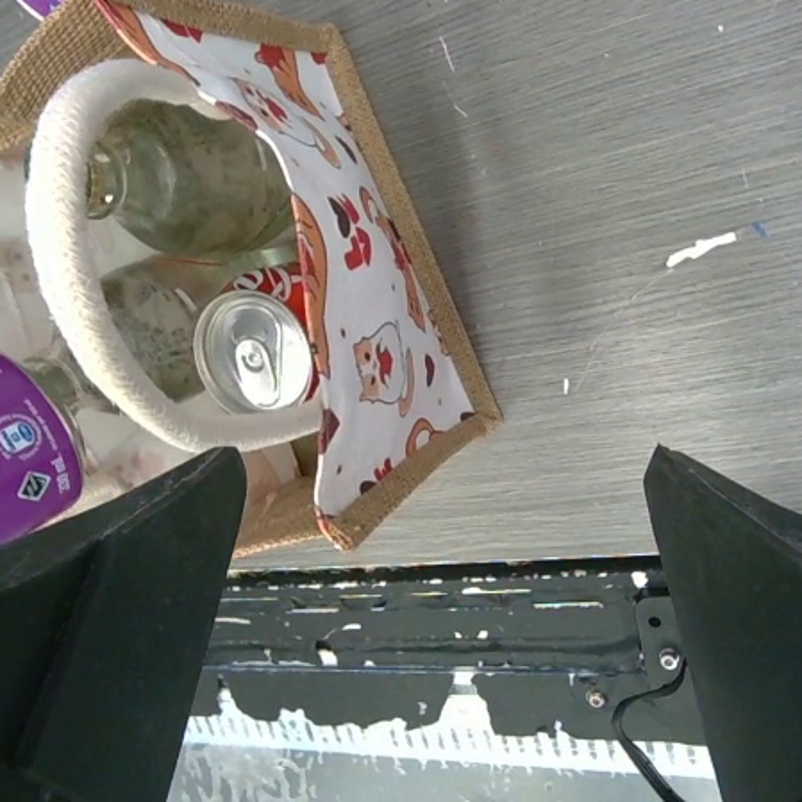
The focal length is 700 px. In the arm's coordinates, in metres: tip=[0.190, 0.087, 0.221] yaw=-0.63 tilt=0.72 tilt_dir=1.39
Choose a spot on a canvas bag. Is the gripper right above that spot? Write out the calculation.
Canvas bag: at (281, 77)
Going straight down, the gripper lands at: (602, 323)
Error right in the image: about -0.139 m
Error up in the image: about 0.112 m
Image right, in the arm's axes = (cos(yaw), sin(yaw)) = (cos(-0.63), sin(-0.63)) = (0.808, -0.589)
Image up, in the arm's axes = (-sin(yaw), cos(yaw)) = (0.589, 0.808)
Move = error right * image right + error up * image up = -0.139 * (0.808, -0.589) + 0.112 * (0.589, 0.808) = (-0.046, 0.172) m
Goal = tip + move = (0.190, 0.087) + (-0.046, 0.172) = (0.144, 0.259) m
Length of the move = sqrt((-0.046)^2 + 0.172^2) = 0.178 m
Lined up (within 0.02 m)? 0.178 >= 0.02, so no
